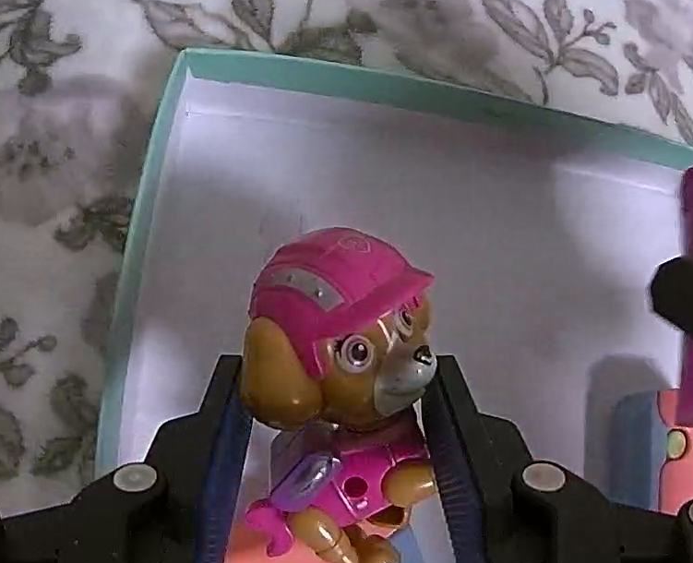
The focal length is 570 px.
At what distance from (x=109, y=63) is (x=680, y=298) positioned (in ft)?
0.666

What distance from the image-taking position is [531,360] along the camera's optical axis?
0.186 m

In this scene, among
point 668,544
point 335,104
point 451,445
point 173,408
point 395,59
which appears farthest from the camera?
point 395,59

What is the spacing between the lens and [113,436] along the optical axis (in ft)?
0.442

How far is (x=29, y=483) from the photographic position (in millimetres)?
147

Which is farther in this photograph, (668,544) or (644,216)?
(644,216)

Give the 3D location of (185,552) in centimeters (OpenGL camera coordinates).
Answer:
(-2.1, -3.7, -6.8)

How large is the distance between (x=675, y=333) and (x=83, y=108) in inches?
9.48

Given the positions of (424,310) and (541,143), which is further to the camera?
(541,143)

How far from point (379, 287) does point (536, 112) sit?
0.117 m

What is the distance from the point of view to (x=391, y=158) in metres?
0.193

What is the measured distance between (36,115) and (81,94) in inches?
0.72

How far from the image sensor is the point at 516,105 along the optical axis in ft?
0.585

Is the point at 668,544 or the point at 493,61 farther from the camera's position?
the point at 493,61

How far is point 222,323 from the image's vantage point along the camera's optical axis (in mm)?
169

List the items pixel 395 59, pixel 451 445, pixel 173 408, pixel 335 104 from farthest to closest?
pixel 395 59 > pixel 335 104 > pixel 173 408 > pixel 451 445

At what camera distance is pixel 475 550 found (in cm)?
7.2

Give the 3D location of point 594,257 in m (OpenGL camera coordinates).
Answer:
(0.094, 0.008, -0.201)

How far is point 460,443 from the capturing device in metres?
0.087

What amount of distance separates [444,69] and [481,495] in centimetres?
17.6

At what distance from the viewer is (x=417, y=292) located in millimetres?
100

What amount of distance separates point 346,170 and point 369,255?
92mm

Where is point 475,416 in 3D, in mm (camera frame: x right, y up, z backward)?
(22, -23, -94)
